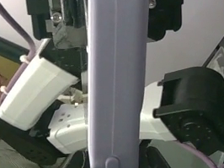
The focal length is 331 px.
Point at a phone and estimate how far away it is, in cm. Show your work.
Pixel: (116, 84)
Opposite edges: (89, 96), (142, 95)
Apparent span = sqrt((142 - 89)^2 + (96 - 95)^2) = 53 px
Real span: about 1.2 cm
Depth = focal length * real span / apparent span = 331 * 1.2 / 53 = 7.5 cm
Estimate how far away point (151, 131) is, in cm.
40.9
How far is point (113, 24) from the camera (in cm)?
7.2
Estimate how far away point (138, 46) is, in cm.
7.3
